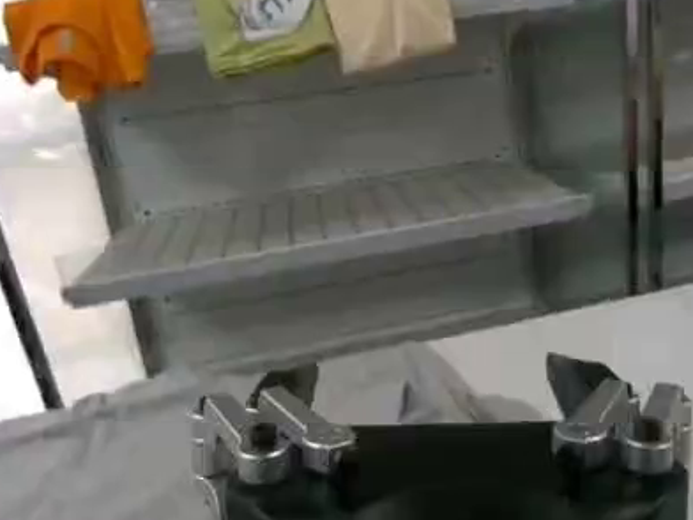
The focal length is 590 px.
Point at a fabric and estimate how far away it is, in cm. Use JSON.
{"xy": [80, 36], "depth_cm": 82.3}
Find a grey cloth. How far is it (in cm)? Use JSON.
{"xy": [75, 474], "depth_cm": 36.1}
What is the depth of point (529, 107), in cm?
133.1
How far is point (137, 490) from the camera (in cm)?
34.0
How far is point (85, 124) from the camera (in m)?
1.193
